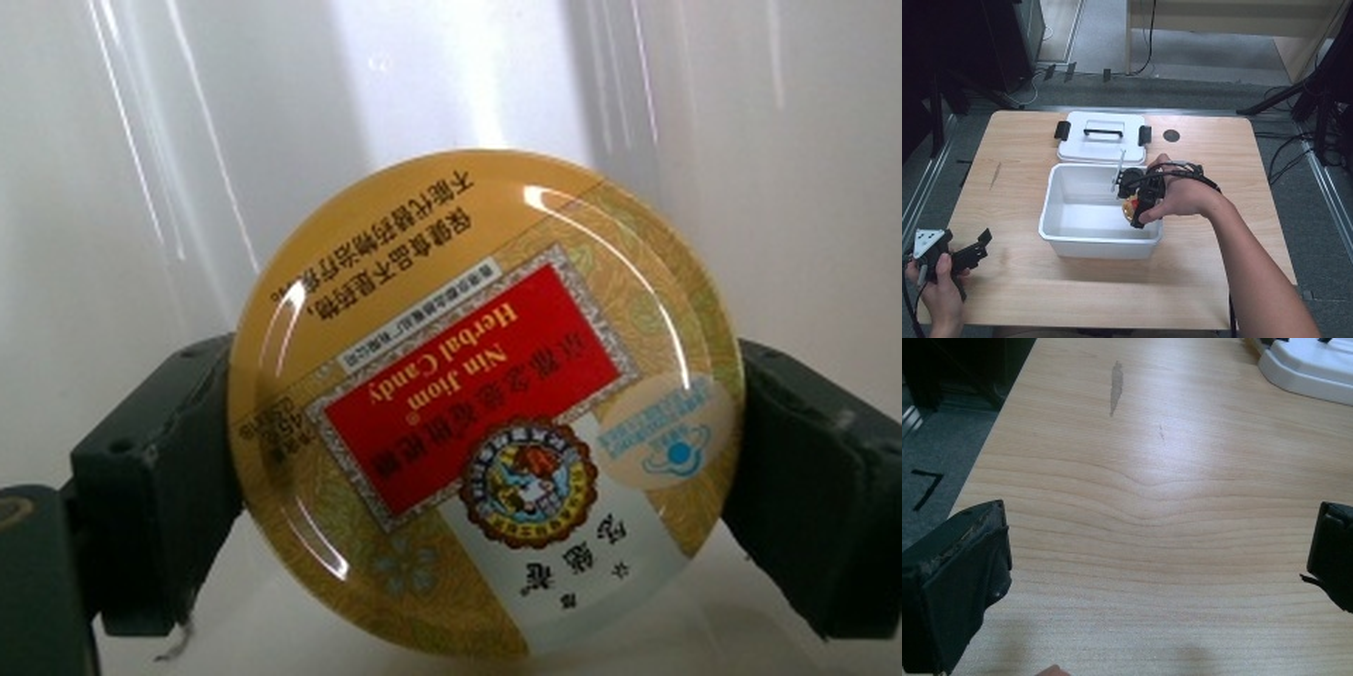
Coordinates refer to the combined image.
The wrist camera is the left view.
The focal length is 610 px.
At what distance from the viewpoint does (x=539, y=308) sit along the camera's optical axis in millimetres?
79

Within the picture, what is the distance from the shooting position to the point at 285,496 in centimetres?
8.2

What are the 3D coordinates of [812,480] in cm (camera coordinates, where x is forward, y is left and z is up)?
(7.4, -4.3, -1.7)

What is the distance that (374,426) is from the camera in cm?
8.0

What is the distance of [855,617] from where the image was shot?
2.85 inches

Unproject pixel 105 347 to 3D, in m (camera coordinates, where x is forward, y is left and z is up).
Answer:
(0.178, 0.103, -0.003)

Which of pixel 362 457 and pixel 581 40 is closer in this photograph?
pixel 362 457

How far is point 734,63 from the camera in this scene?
0.18 m

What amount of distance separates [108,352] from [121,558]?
0.435 feet

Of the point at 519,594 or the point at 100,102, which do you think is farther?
the point at 100,102

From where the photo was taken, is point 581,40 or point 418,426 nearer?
point 418,426

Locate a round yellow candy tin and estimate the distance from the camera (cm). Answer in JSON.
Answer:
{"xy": [487, 410], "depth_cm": 8.0}

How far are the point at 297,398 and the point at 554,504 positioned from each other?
0.04 metres

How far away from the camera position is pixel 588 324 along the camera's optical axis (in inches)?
3.12

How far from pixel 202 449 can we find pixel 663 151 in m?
0.16

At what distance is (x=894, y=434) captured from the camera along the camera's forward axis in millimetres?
69

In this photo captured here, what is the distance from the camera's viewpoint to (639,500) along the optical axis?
83mm
